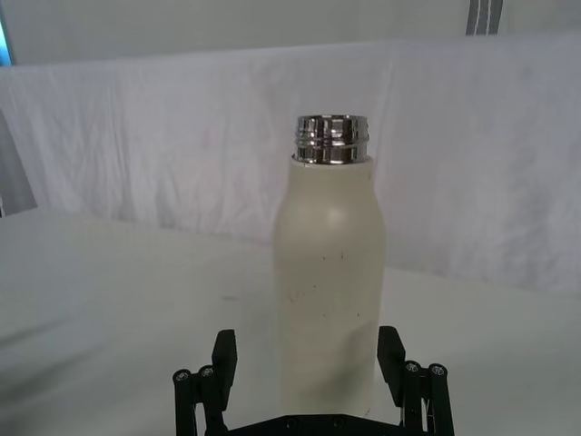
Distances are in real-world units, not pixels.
Going straight from the spot at [308, 180] to the spot at [349, 20] covers 0.663 m.
In this image, the depth of the spot at [496, 367] is roughly 0.331 m.
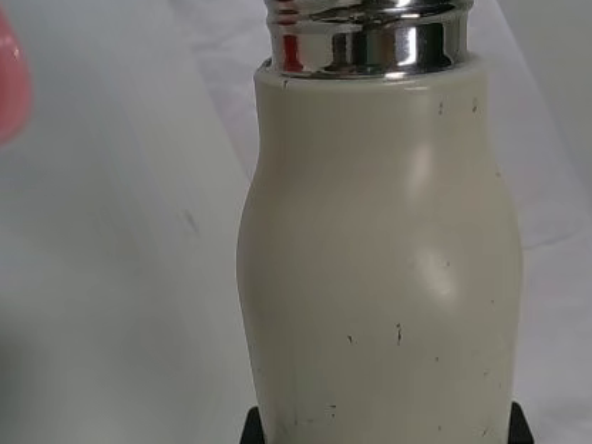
Going straight from the spot at [81, 39] to the spot at [315, 252] covers 0.343 m.
In this image, the depth of the spot at [228, 430] is roughly 0.332 m.
